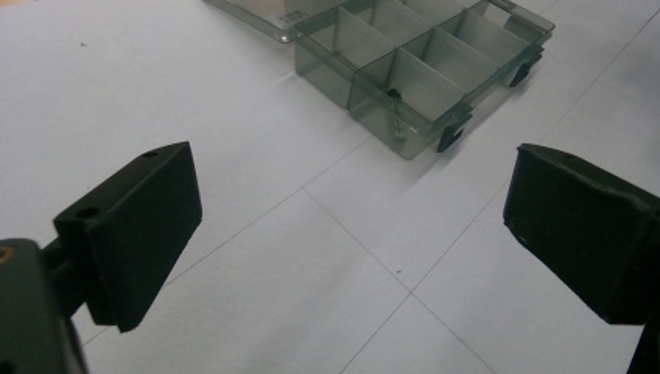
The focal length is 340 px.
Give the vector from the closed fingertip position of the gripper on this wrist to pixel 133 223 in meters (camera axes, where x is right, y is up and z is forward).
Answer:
(-0.044, -0.012, -0.040)

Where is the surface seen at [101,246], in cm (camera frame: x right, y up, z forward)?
(-4.1, -1.1, 6.1)

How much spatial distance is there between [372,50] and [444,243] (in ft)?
0.529

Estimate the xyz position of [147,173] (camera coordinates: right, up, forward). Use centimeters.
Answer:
(-4.0, 0.3, 7.3)

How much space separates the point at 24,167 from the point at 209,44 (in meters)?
0.165

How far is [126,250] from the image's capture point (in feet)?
0.215

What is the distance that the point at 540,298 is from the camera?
20.0 cm

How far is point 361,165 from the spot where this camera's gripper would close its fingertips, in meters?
0.133

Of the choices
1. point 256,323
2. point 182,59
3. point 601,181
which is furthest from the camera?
point 182,59

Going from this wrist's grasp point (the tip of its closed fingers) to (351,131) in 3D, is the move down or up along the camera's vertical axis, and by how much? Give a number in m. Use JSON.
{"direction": "up", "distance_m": 0.037}

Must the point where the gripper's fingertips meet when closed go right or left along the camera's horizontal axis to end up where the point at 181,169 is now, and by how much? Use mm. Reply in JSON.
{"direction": "left", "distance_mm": 42}

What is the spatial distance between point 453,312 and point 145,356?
16.1 cm

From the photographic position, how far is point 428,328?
183mm

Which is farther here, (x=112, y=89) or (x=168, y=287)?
(x=112, y=89)

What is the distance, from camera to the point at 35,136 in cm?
22.0

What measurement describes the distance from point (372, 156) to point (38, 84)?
25.0 cm

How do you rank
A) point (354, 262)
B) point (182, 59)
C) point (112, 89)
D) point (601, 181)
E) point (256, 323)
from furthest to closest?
point (182, 59), point (112, 89), point (354, 262), point (256, 323), point (601, 181)

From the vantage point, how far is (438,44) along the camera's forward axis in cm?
27.9

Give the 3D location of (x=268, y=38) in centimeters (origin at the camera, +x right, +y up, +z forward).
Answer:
(-5.7, 13.7, 30.9)

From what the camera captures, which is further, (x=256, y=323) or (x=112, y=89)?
(x=112, y=89)

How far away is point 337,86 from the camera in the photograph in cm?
25.5

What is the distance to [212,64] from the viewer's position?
280mm

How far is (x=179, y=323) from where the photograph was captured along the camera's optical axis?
0.170m

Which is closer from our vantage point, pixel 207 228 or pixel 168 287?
pixel 168 287

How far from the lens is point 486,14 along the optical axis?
12.92 inches

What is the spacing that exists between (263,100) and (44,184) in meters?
0.151

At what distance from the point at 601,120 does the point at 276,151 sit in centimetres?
28.9
